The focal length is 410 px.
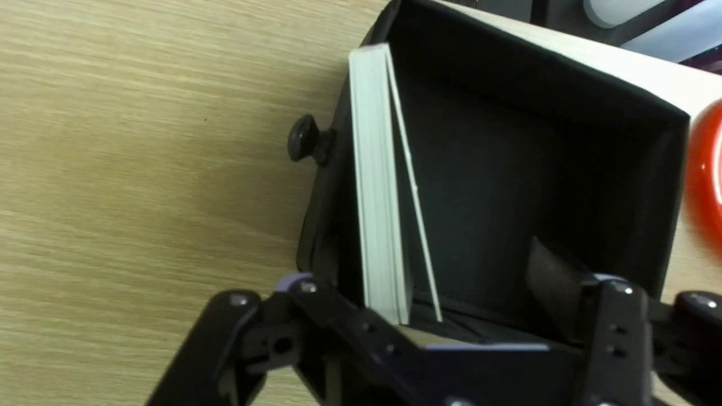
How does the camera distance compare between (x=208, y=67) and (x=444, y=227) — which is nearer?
(x=208, y=67)

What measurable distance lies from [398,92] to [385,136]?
0.128 m

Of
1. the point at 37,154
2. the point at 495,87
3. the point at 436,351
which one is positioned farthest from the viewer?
the point at 495,87

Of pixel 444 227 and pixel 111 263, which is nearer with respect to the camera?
pixel 111 263

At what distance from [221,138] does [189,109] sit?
2.3cm

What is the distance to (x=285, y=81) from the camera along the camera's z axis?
236 mm

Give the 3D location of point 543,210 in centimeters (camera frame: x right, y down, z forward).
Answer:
(11.7, 0.4, 26.6)

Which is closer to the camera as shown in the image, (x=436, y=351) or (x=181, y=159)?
(x=436, y=351)

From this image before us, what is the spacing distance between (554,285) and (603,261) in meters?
0.116

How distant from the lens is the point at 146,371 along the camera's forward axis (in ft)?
0.703

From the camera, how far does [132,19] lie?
22.1 cm

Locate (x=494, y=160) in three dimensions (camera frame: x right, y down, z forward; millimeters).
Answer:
(84, -28, 260)

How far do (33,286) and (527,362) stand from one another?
0.229 m

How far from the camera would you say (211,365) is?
0.288ft

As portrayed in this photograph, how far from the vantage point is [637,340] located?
9.0cm

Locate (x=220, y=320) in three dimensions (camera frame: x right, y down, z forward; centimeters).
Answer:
(-3.5, 2.9, 10.2)

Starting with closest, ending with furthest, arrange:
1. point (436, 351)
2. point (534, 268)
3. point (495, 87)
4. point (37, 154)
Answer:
point (436, 351) → point (534, 268) → point (37, 154) → point (495, 87)

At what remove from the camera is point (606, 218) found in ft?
0.809

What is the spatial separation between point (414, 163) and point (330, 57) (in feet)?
0.261

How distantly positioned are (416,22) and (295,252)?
0.442 ft

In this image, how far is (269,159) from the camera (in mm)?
232

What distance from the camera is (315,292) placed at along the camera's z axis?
0.117 m

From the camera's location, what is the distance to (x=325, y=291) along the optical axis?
11.7cm
